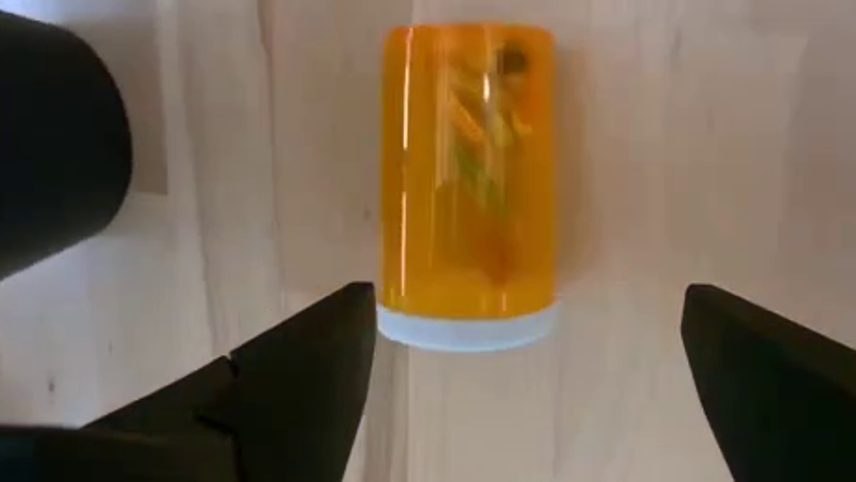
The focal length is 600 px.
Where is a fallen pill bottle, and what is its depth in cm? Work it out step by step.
Pixel: (469, 185)
Edges: (467, 23), (467, 350)
Size in the image = 350 - 23 = 327 px
True size ≈ 6.5 cm
Distance from the camera = focal length * true size / size in the image = 600 * 6.5 / 327 = 11.9 cm
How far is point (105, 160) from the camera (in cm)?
19.5
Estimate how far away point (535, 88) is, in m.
0.122
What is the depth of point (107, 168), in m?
0.196
